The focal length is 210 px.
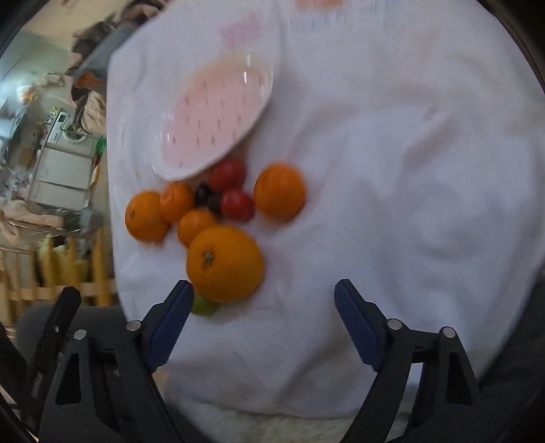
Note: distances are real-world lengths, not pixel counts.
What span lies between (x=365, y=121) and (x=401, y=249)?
0.109 metres

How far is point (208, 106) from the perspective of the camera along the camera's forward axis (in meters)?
0.249

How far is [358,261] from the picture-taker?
120 mm

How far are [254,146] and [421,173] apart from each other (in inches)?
5.89

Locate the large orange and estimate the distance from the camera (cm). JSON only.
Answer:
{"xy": [225, 264], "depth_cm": 14.2}

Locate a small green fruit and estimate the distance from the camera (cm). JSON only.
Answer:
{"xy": [204, 305], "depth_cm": 16.7}

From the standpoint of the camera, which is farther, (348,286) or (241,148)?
(241,148)

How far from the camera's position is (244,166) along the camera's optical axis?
194 mm

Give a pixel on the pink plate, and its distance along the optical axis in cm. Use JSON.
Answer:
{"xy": [218, 117], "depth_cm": 23.5}

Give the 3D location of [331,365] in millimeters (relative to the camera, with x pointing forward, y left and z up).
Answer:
(118, -47, -96)

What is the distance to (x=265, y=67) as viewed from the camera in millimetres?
185

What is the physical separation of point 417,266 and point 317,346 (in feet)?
0.272

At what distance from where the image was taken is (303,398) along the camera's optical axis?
12.4cm

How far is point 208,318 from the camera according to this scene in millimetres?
173

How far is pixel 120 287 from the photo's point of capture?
23.7 centimetres

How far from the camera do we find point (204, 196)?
0.663 feet

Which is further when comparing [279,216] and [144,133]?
[144,133]

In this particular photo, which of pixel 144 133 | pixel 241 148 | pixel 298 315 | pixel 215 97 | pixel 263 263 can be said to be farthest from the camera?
pixel 144 133

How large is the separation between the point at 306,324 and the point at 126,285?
0.789 ft

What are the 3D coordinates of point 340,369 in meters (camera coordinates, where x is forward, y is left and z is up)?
(0.116, -0.054, -0.101)
